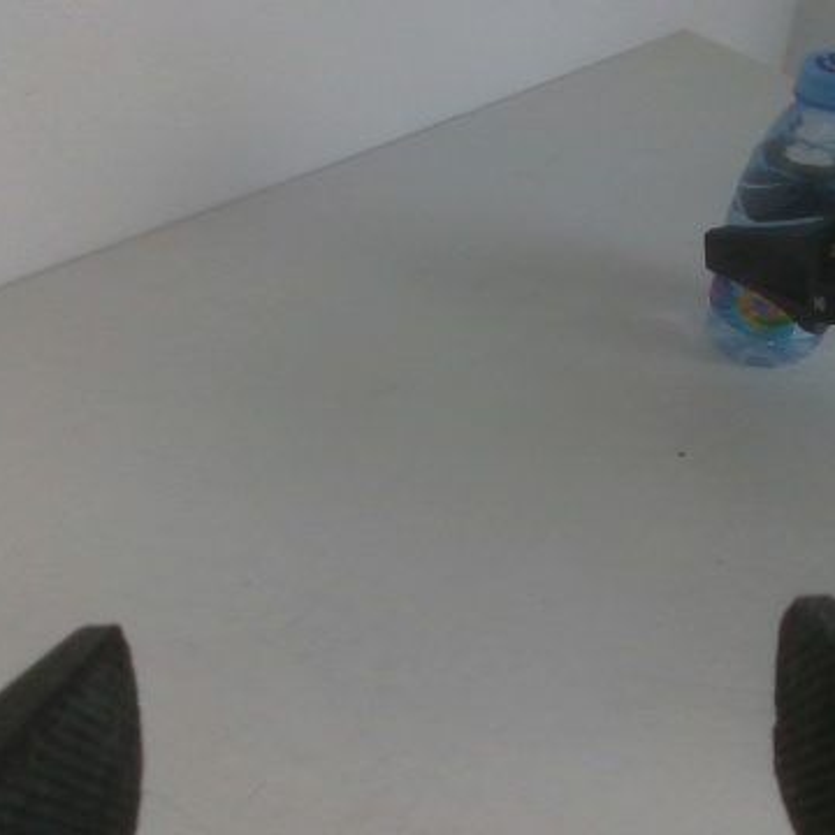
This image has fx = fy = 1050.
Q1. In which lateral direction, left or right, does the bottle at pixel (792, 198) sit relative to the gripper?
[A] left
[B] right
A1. [B]

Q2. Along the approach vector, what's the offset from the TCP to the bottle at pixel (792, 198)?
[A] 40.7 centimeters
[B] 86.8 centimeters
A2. [A]

